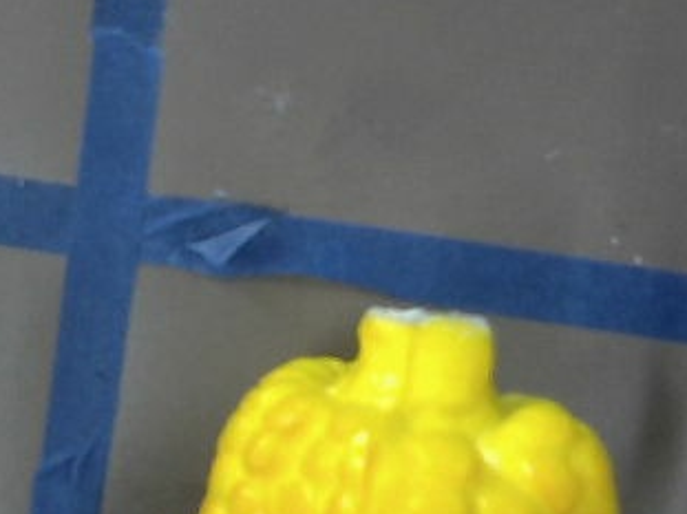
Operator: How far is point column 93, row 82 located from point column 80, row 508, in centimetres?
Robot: 6.1 cm
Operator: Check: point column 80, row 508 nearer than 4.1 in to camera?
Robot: no
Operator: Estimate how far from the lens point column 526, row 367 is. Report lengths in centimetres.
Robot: 15.1 cm
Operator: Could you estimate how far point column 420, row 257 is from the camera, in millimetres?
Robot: 149 mm
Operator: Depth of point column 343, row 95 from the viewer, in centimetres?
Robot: 14.6 cm
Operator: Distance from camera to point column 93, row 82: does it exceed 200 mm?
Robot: no
